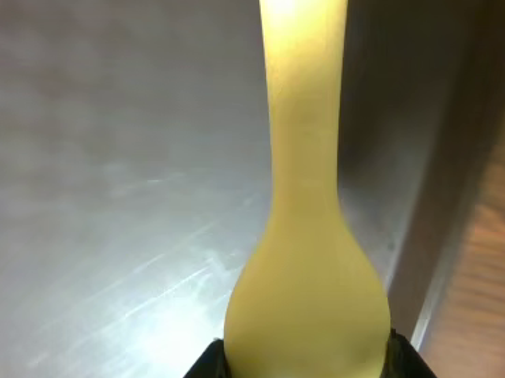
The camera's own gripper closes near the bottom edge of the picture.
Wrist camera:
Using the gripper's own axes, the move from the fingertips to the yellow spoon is 0.2cm to the right, 1.7cm up and 0.4cm back.
